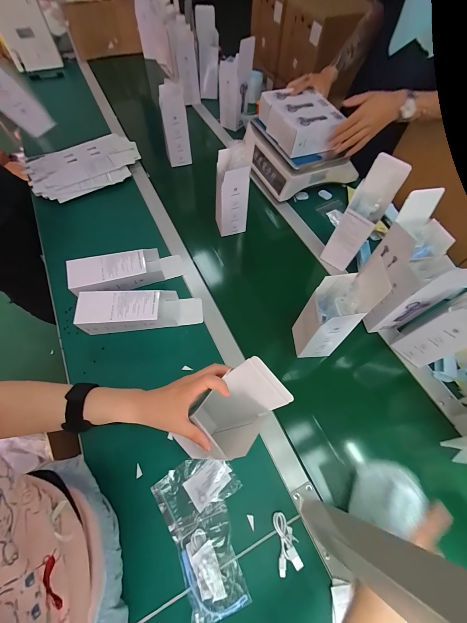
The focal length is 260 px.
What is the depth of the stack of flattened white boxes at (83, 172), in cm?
80.7
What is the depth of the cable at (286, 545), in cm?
40.7
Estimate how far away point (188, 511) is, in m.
0.430
